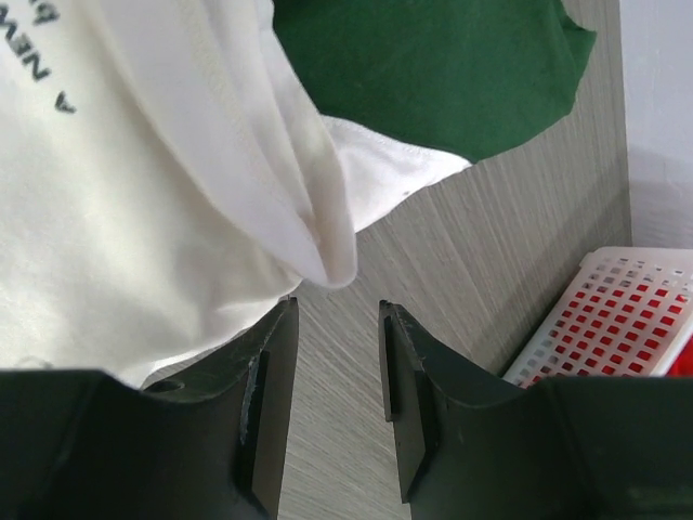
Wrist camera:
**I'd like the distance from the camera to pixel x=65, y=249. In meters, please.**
0.120

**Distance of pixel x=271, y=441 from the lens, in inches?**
3.8

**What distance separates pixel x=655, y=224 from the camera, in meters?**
0.404

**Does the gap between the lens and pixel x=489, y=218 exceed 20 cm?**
Yes

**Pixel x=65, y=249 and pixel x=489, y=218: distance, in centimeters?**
24.6

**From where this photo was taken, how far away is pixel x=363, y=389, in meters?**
0.275

